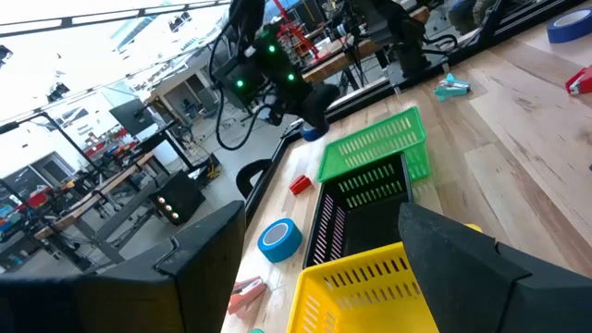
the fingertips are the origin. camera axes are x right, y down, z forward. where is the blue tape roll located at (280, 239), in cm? (-3.4, 7.6, 29.8)
